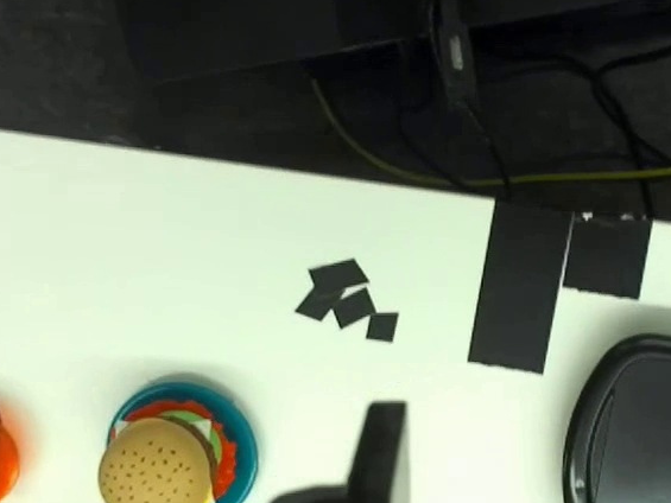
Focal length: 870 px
1. Tell me the distance from the camera to the point at 578,7.
Approximately 0.529 m
2. Tell me the distance from the camera to the toy burger seen at 159,473.
Approximately 0.524 m
3. Tell me the distance from the camera to the point at 267,252.
Approximately 0.569 m
4. Tell me the distance from the camera to the point at 413,472.
Approximately 0.567 m
5. Tell me the distance from the camera to the point at 80,135.
Approximately 1.447 m
6. Tell me the distance from the camera to the point at 407,386.
Approximately 0.563 m
7. Please tell me the depth of the point at 538,450 as seen from the camera.
Approximately 0.553 m
